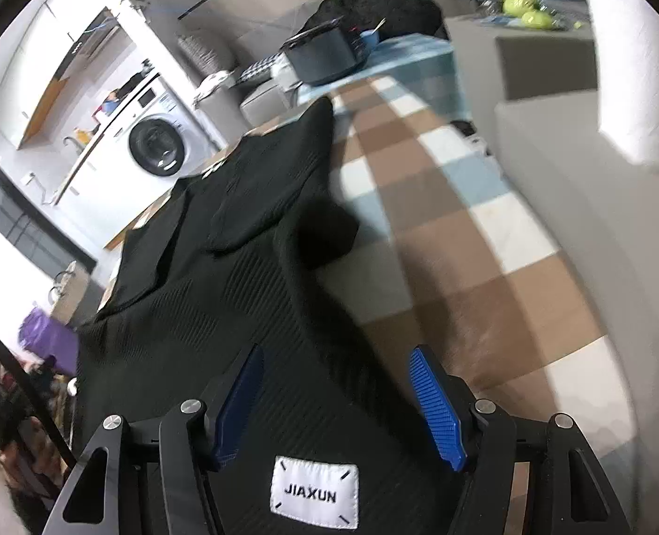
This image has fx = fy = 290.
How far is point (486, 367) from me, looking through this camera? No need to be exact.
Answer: 14cm
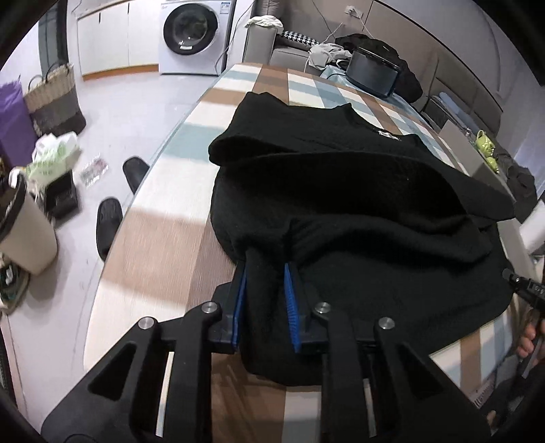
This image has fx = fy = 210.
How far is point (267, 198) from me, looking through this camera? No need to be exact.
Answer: 16cm
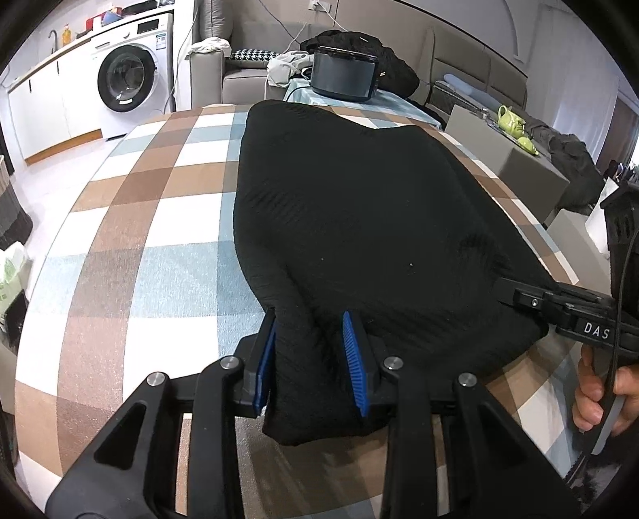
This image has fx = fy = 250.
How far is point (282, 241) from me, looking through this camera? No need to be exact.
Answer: 15cm
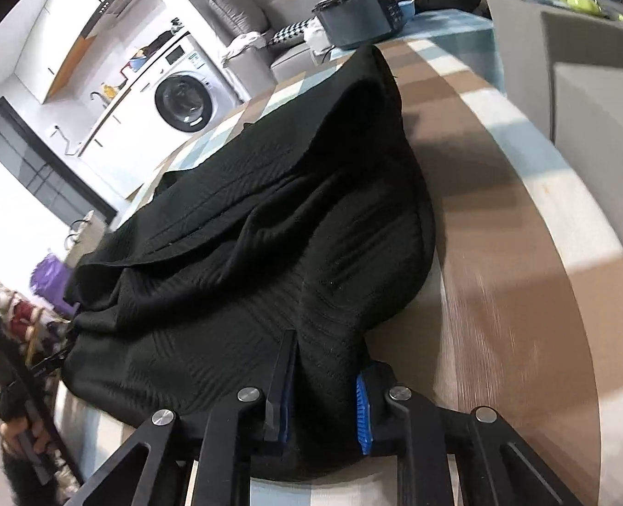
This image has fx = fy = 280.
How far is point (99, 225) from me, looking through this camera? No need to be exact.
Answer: 136cm
